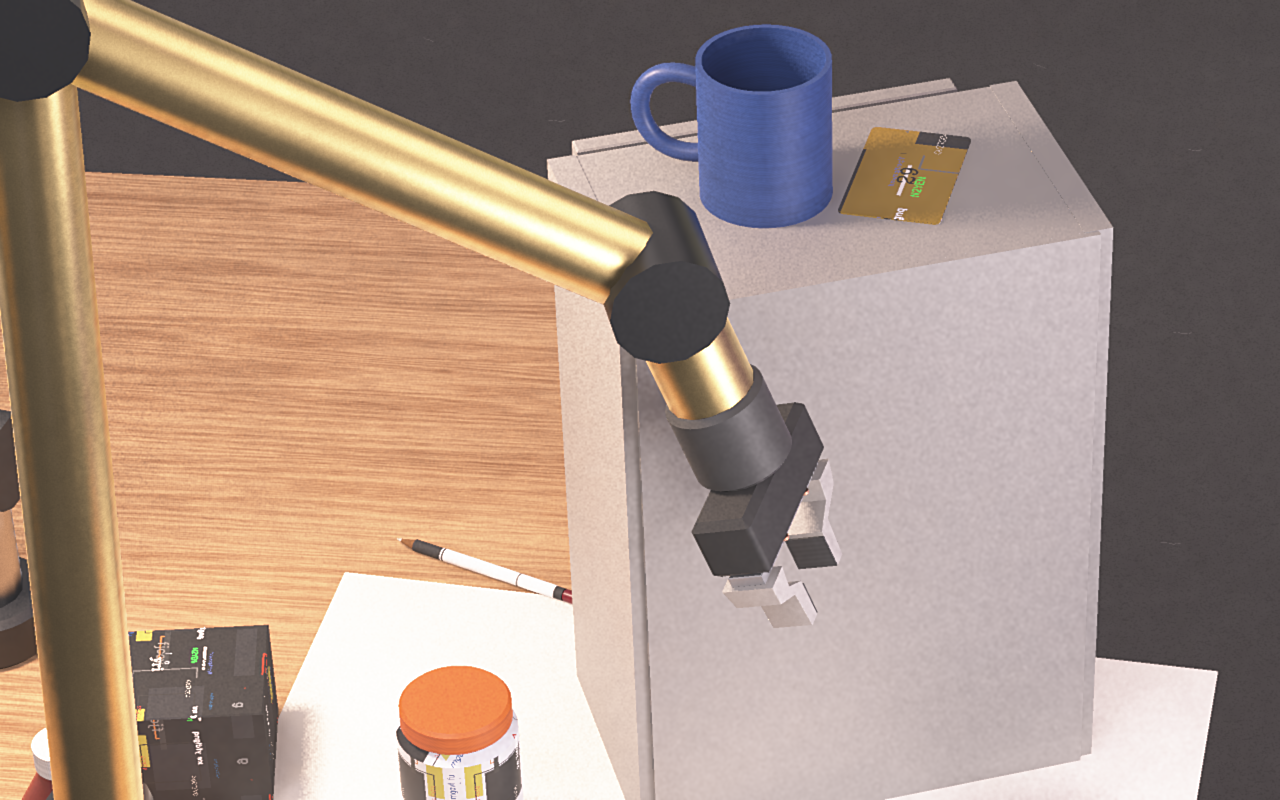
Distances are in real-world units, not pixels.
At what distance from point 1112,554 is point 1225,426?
226 millimetres

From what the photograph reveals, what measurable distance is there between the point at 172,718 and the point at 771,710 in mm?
331

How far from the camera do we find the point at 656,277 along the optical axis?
183.5 centimetres

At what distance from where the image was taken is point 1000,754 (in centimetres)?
221.5

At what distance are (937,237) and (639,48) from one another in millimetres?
2299

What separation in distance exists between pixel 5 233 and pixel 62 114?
6.5 cm

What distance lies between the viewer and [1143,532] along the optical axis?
3580mm

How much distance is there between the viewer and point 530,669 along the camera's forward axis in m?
2.315

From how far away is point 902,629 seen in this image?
7.033ft

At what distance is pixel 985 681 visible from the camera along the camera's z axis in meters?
2.181

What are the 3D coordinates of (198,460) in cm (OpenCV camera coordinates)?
(-27.7, 3.8, 249.5)

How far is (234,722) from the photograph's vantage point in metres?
2.193

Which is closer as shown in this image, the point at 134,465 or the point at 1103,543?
the point at 134,465

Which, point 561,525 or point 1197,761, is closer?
point 1197,761

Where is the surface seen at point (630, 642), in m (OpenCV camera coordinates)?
(-0.005, 0.129, 2.113)

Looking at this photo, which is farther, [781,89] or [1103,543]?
[1103,543]

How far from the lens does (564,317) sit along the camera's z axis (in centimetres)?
213.6
